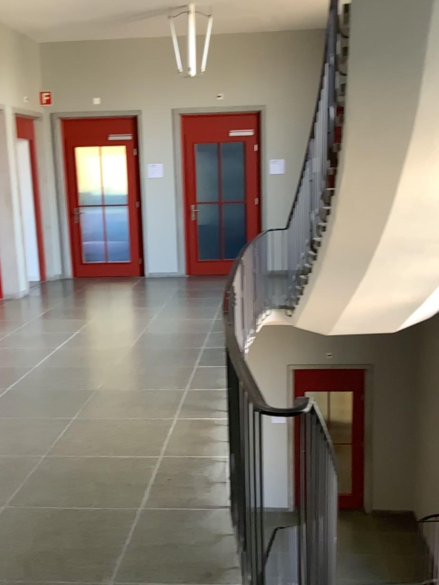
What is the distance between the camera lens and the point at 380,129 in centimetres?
454

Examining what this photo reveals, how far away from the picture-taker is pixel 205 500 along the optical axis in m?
3.72

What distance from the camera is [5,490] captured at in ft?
12.6

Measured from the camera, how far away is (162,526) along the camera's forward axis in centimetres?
346

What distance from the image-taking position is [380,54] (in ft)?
13.1

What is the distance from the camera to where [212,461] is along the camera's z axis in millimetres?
4215
